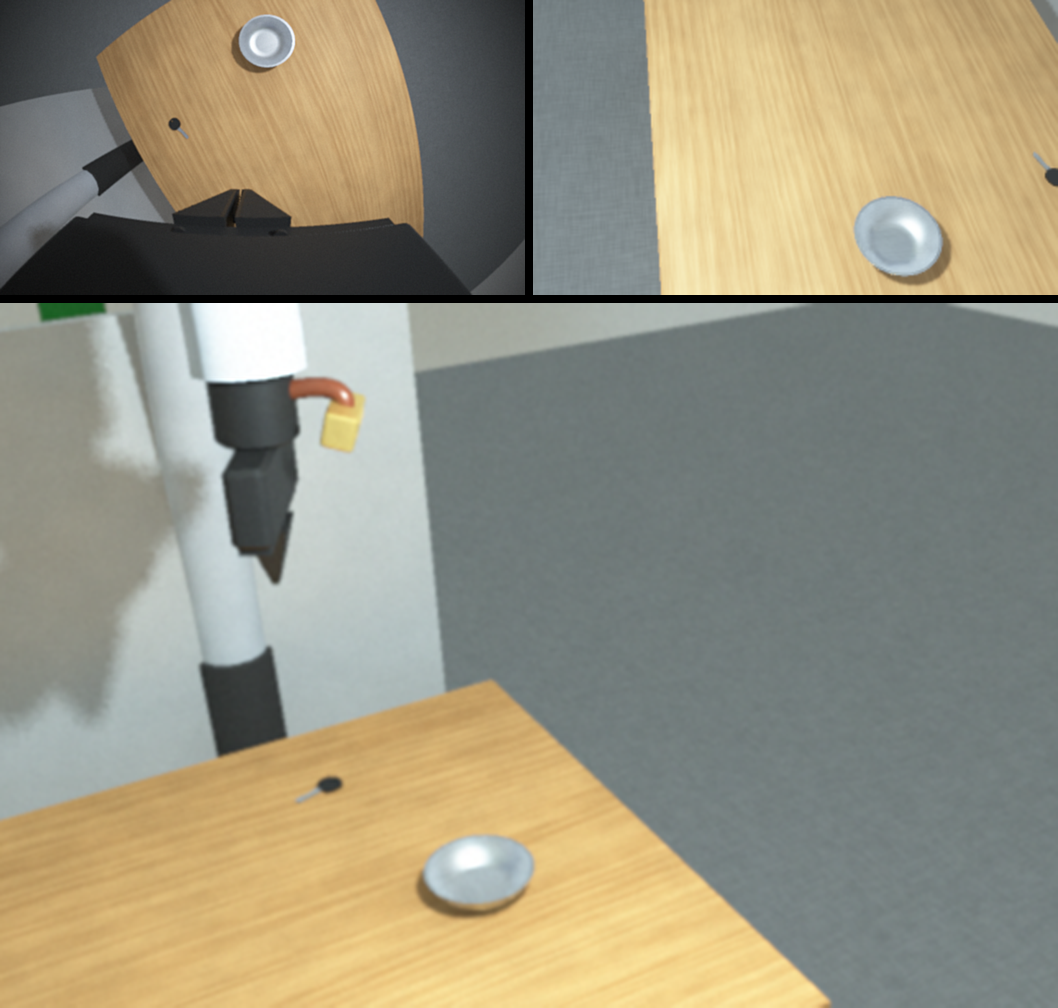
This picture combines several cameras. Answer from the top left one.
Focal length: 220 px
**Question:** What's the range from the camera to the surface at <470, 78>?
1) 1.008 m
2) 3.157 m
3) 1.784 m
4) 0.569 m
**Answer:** 1) 1.008 m

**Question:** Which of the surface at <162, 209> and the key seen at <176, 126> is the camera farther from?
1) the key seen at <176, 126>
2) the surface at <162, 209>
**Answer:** 2) the surface at <162, 209>

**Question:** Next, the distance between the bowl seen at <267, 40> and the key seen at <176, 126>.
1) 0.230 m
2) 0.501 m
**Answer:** 1) 0.230 m

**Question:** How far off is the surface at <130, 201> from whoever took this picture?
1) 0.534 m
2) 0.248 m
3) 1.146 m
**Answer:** 1) 0.534 m

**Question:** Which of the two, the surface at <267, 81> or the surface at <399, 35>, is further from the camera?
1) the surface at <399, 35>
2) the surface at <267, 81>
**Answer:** 1) the surface at <399, 35>

